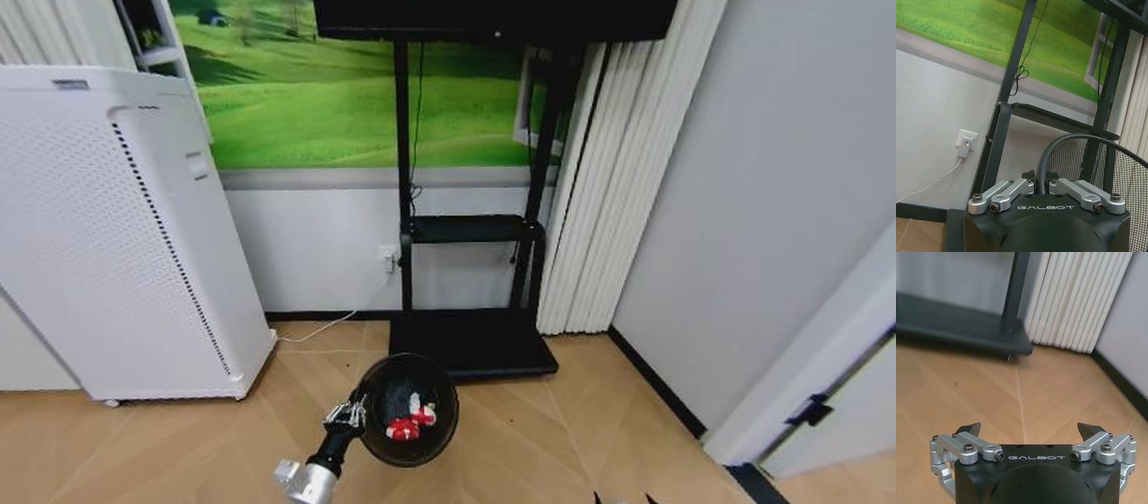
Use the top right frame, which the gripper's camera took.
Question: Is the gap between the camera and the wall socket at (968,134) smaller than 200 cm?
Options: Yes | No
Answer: Yes

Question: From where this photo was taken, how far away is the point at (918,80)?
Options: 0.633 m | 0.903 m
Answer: 0.903 m

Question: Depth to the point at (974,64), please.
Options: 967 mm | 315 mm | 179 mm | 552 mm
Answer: 967 mm

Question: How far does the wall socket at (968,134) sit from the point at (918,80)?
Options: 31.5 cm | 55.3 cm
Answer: 31.5 cm

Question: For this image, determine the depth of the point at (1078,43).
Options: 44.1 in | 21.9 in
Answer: 44.1 in

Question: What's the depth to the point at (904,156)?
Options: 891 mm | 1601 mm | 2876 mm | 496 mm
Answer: 891 mm

